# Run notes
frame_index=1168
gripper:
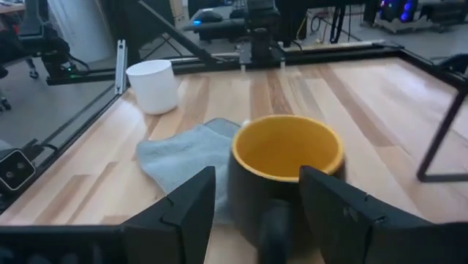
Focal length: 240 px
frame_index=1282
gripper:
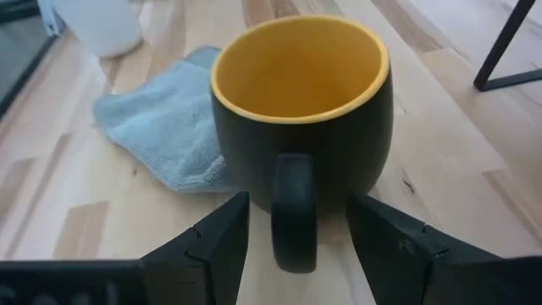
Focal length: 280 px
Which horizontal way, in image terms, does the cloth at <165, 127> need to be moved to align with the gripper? right
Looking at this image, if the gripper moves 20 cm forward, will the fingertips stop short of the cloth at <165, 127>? No.
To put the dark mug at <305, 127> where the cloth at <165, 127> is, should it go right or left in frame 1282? left
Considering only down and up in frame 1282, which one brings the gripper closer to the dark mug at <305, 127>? up
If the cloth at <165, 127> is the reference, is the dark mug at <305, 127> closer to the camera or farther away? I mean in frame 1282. closer
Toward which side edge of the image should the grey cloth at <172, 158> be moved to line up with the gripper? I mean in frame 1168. right
